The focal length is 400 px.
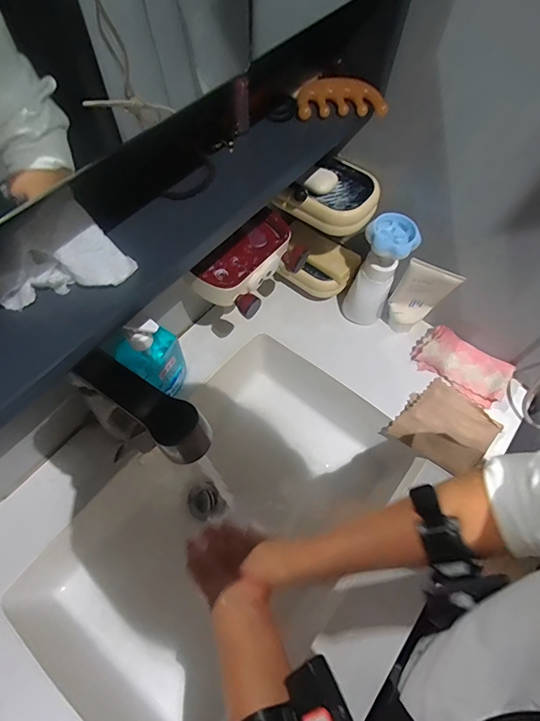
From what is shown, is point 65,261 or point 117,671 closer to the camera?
point 65,261

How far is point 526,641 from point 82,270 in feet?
1.363

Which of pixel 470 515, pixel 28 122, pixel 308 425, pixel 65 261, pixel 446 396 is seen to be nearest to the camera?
pixel 65 261

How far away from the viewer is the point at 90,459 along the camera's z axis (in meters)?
0.586

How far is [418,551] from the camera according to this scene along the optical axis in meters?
0.366

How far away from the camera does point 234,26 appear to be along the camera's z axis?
52.0 centimetres

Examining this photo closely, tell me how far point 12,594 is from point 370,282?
2.090 ft

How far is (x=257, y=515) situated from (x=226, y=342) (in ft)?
0.906

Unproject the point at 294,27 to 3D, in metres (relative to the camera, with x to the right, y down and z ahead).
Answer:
(0.032, -0.429, 0.522)

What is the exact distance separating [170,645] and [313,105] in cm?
71.4

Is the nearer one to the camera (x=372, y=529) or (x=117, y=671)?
(x=372, y=529)

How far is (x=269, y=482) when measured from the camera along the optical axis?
0.638 meters

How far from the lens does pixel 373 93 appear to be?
446 millimetres

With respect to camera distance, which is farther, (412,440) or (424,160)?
(412,440)

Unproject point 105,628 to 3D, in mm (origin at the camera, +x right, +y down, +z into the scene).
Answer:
(-227, 369, 557)

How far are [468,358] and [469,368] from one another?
1.6cm

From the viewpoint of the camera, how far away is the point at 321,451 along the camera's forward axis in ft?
2.359

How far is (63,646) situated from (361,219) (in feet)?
2.192

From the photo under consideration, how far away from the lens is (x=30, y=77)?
0.509 m

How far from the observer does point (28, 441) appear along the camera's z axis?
1.794 ft

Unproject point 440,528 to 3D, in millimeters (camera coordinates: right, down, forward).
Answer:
(153, 150, 362)

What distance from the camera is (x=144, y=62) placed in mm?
699

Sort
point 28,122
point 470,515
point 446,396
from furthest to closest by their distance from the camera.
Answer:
point 446,396 → point 28,122 → point 470,515
